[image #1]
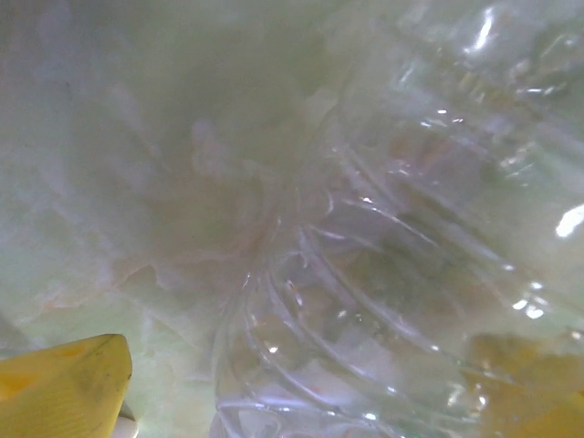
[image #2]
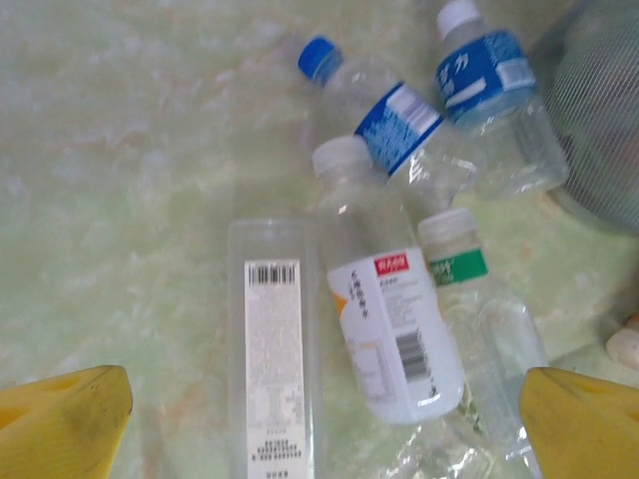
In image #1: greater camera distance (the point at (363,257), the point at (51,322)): the point at (51,322)
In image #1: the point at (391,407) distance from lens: 4.8 inches
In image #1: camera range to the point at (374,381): 4.6 inches
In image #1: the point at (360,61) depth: 3.0 inches
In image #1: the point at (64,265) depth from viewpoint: 4.2 inches
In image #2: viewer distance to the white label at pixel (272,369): 8.9 inches
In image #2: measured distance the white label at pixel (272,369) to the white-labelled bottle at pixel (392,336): 2.9 inches
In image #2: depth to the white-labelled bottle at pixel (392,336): 9.1 inches
